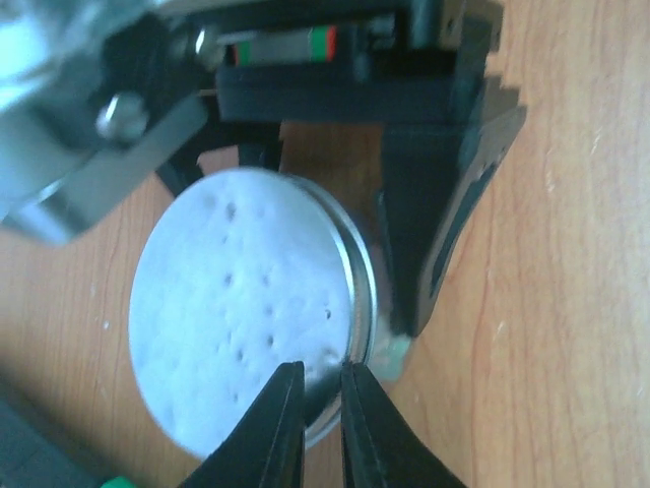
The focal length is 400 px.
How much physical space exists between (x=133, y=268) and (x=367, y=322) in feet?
0.575

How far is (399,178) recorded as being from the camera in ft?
0.293

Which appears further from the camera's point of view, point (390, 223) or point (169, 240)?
point (169, 240)

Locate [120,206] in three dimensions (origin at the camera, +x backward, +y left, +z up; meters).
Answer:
(-0.240, 0.122, 0.024)

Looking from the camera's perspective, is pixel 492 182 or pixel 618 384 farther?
pixel 492 182

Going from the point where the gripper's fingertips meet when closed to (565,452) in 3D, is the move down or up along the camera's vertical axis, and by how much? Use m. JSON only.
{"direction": "down", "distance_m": 0.033}

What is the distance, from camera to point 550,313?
13.4cm

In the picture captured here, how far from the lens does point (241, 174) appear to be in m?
0.115

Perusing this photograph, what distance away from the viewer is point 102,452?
0.723 feet

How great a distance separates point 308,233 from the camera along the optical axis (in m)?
0.104

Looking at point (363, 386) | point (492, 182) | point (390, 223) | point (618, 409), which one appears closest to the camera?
point (363, 386)

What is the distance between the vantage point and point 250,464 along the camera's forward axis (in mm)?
54

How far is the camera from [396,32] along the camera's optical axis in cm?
8.1

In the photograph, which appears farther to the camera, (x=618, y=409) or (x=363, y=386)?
(x=618, y=409)

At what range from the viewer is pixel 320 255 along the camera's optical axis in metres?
0.102

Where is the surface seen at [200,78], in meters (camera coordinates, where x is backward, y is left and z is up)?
(-0.065, 0.020, 0.028)

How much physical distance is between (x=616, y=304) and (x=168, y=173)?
15.6 cm

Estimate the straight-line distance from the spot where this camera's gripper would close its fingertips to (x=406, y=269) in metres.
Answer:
0.038

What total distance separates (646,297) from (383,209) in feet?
0.310

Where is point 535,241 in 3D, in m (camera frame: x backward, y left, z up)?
(-0.139, -0.076, 0.002)

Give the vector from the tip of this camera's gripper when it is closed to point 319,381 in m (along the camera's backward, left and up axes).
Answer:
(-0.001, 0.001, 0.001)

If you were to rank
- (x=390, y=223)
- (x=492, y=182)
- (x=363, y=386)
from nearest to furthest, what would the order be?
1. (x=363, y=386)
2. (x=390, y=223)
3. (x=492, y=182)

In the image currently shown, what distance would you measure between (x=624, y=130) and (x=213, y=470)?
15.6 centimetres

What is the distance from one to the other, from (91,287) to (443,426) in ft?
0.702

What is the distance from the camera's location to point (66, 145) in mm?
55

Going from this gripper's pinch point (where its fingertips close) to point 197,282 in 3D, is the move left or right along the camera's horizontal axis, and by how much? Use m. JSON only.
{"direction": "left", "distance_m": 0.038}

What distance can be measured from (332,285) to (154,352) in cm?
6.2
